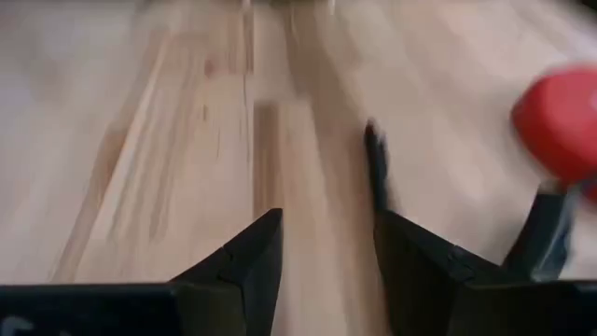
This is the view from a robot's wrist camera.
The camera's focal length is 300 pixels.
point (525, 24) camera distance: 34.8 centimeters
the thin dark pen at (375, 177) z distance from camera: 19.5 centimeters
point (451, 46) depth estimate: 31.0 centimeters
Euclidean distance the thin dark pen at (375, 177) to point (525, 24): 31.1 centimeters
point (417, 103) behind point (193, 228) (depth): 7.9 centimeters
